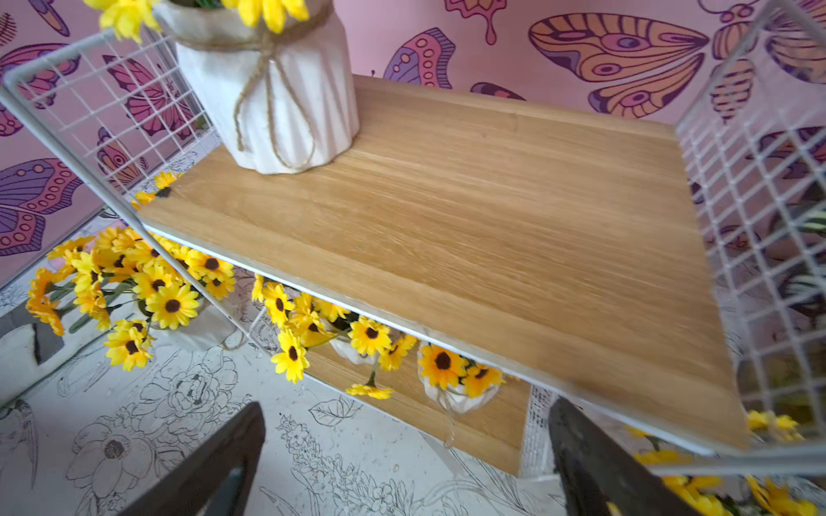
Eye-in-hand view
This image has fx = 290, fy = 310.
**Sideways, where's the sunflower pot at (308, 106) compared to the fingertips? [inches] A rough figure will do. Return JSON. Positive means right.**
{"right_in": -2}

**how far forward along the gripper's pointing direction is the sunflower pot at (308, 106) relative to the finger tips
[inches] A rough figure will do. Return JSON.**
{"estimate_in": 4}

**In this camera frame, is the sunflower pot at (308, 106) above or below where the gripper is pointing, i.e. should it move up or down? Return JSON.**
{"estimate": "up"}

